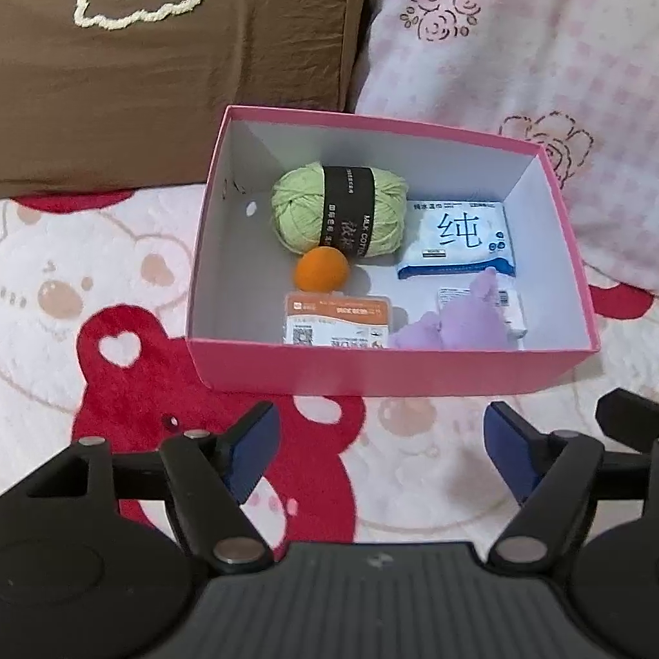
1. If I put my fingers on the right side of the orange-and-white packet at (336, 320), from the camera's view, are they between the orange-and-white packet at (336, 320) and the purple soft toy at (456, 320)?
yes
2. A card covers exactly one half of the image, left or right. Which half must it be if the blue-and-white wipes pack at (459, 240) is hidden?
right
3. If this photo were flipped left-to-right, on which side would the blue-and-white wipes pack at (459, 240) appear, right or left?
left
